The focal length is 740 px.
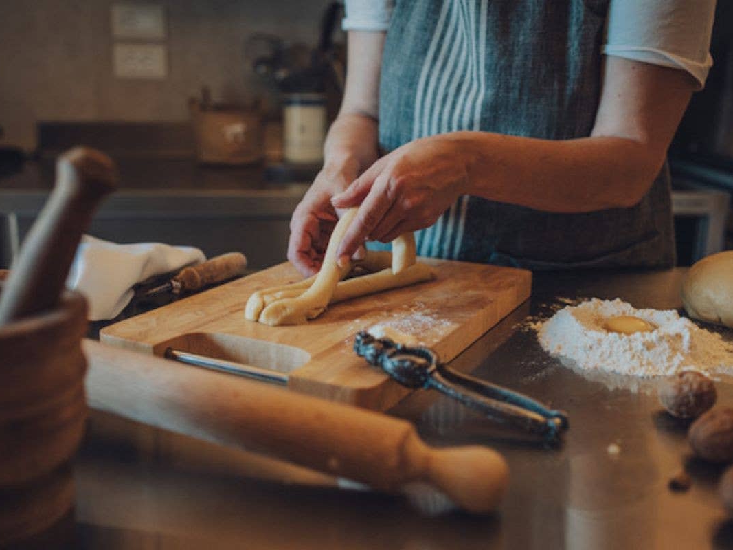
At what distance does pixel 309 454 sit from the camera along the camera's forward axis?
545 mm

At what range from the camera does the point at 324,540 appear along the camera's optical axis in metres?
0.52

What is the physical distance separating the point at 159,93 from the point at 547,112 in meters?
1.92

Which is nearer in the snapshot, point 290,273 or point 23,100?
point 290,273

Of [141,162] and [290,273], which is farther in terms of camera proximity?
[141,162]

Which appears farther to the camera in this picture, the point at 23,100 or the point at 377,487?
the point at 23,100

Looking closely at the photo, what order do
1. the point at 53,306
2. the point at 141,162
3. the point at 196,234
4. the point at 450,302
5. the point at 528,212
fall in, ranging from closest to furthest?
the point at 53,306 → the point at 450,302 → the point at 528,212 → the point at 196,234 → the point at 141,162

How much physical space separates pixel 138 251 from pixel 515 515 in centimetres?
77

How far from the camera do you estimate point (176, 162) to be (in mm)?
2728

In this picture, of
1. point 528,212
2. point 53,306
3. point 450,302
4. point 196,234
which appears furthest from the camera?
point 196,234

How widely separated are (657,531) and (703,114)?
2.51 m

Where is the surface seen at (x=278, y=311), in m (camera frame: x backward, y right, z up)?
(-0.95, -0.11, -0.05)

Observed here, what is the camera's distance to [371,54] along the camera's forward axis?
1562mm

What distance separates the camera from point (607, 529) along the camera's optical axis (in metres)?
0.54

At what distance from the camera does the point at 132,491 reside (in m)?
0.57

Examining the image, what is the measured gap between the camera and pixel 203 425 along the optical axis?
1.89ft

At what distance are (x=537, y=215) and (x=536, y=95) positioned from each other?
0.22m

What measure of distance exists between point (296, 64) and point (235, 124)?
1.35 feet

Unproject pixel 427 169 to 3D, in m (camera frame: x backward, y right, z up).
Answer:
(-1.03, 0.08, 0.15)

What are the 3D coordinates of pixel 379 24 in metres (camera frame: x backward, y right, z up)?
(-1.52, 0.03, 0.51)

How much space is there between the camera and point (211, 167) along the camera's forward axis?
2621mm

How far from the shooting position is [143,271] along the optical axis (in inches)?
43.6

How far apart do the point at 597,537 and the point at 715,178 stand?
83.6 inches
